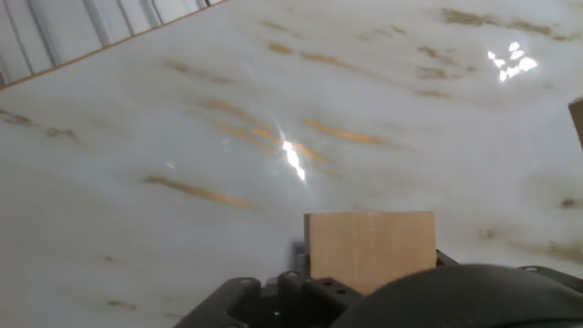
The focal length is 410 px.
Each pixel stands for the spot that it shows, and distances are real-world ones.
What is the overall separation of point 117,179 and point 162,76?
9.5 centimetres

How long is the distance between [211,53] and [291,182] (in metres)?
0.133

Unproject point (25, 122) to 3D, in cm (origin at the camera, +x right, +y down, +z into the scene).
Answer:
(-22.5, -3.6, 34.2)

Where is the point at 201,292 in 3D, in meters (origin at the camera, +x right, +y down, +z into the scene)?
(-0.076, 0.100, 0.328)

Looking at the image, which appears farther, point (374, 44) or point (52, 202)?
point (374, 44)

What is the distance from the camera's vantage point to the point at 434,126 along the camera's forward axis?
35.9 centimetres

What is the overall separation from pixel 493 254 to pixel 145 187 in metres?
0.293

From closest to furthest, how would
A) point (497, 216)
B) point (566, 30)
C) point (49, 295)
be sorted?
1. point (49, 295)
2. point (497, 216)
3. point (566, 30)

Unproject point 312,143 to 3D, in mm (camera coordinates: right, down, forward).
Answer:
(13, -19, 351)

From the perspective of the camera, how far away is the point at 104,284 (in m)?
0.325

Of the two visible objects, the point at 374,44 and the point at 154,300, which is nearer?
the point at 154,300

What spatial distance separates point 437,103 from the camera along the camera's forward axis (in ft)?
1.189

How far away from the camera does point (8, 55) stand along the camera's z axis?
35.2cm

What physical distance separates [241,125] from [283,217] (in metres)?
0.086

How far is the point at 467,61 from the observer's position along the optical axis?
1.213 ft

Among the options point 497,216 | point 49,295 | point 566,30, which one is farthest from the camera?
point 566,30

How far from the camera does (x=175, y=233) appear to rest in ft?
1.095

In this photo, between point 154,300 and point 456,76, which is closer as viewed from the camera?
point 154,300

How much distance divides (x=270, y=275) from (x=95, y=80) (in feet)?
0.722

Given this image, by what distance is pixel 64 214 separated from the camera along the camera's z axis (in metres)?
0.332

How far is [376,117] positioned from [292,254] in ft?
0.451

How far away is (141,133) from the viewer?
34.5cm

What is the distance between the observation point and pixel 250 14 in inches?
14.44
